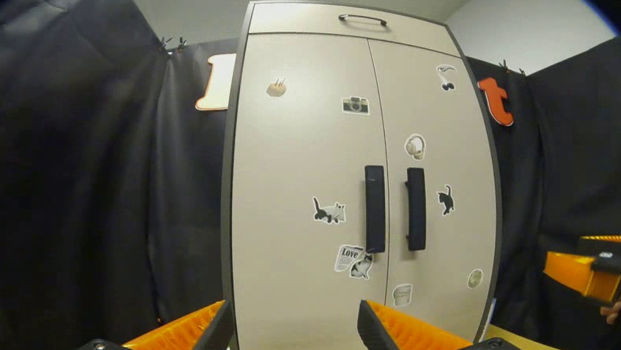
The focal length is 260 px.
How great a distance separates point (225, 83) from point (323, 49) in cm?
48.8

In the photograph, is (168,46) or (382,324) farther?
(168,46)

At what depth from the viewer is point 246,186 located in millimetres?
369

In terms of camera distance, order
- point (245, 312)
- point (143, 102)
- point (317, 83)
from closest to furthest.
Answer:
point (245, 312)
point (317, 83)
point (143, 102)

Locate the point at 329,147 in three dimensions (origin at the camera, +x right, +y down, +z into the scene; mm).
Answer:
(30, -49, 393)

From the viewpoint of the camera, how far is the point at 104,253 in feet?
1.55

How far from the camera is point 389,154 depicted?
1.311ft

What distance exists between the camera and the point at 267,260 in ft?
1.16

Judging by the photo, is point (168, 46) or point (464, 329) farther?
point (168, 46)

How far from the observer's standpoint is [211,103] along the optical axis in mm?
783

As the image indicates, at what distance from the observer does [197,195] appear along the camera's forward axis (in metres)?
0.75

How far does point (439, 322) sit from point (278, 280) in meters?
0.34

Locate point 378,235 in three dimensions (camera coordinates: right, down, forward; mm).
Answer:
(100, 97, 343)

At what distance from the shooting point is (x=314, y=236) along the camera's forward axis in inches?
14.43

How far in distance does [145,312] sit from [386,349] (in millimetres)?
888

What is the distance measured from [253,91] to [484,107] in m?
0.48

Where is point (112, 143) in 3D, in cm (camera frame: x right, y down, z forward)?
(-55.3, -11.3, 54.3)

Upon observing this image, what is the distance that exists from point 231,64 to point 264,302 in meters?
0.86

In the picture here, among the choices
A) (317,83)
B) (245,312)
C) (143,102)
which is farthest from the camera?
(143,102)

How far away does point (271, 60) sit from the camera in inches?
16.51

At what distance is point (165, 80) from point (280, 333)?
1.01 metres

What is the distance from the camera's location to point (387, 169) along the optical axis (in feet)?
1.29

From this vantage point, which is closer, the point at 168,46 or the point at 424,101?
the point at 424,101
